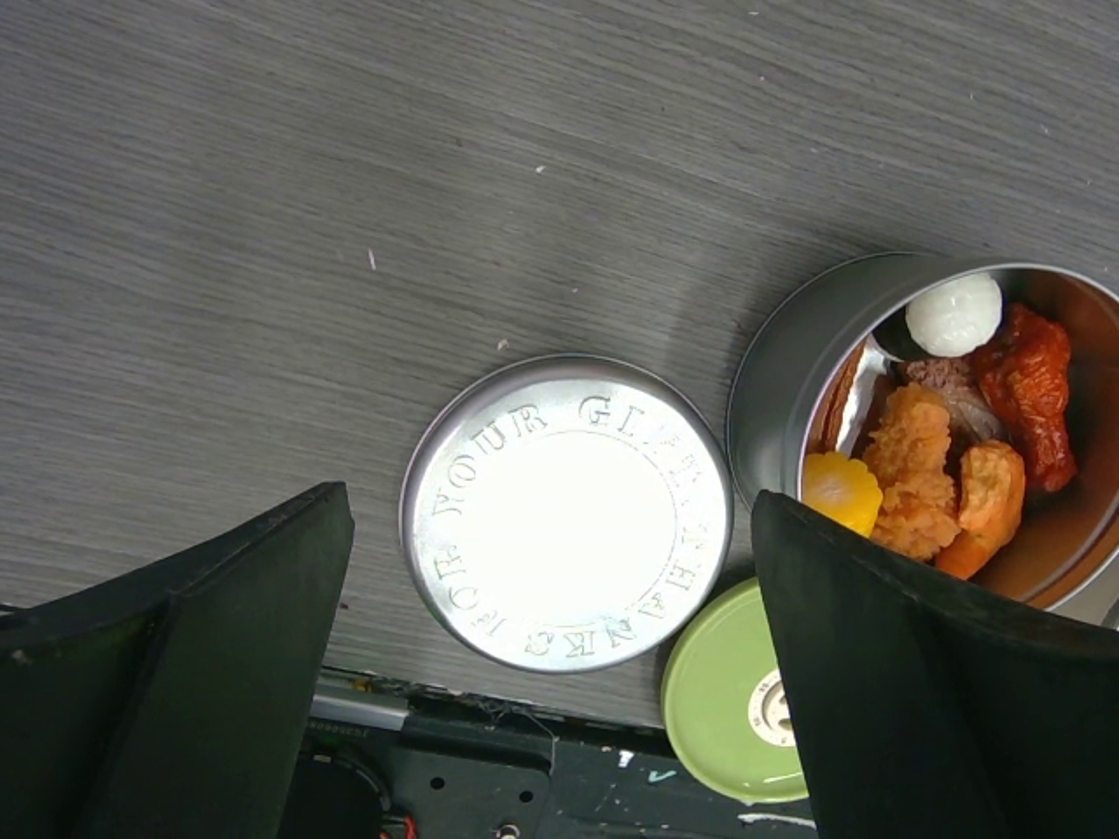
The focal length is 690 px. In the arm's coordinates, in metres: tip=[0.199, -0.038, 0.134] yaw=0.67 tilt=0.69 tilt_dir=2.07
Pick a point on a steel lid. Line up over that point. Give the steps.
Steel lid: pixel (569, 514)
Going straight down, the gripper lands at: (512, 409)
Gap right in the image ~ 0.022 m
Gap up in the image ~ -0.042 m
Image right, in the arm's axes = (cos(yaw), sin(yaw)) = (cos(0.67), sin(0.67)) = (0.784, 0.621)
Image up, in the arm's axes = (-sin(yaw), cos(yaw)) = (-0.621, 0.784)
Move = gap right * image right + gap up * image up = 0.022 * (0.784, 0.621) + (-0.042) * (-0.621, 0.784) = (0.043, -0.019) m
Target = tip + move = (0.199, -0.038) + (0.043, -0.019) = (0.242, -0.057) m
Distance to move = sqrt(0.043**2 + (-0.019)**2) = 0.047 m
Lined up to begin with (within 0.02 m)? 0.047 >= 0.02, so no
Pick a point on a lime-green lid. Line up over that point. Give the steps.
Lime-green lid: pixel (724, 707)
Going straight down, the gripper lands at: (512, 409)
Gap right in the image ~ 0.093 m
Gap up in the image ~ -0.137 m
Image right, in the arm's axes = (cos(yaw), sin(yaw)) = (cos(0.67), sin(0.67)) = (0.784, 0.621)
Image up, in the arm's axes = (-sin(yaw), cos(yaw)) = (-0.621, 0.784)
Move = gap right * image right + gap up * image up = 0.093 * (0.784, 0.621) + (-0.137) * (-0.621, 0.784) = (0.158, -0.050) m
Target = tip + move = (0.199, -0.038) + (0.158, -0.050) = (0.357, -0.088) m
Distance to move = sqrt(0.158**2 + (-0.050)**2) = 0.166 m
Lined up to begin with (within 0.02 m)? 0.166 >= 0.02, so no
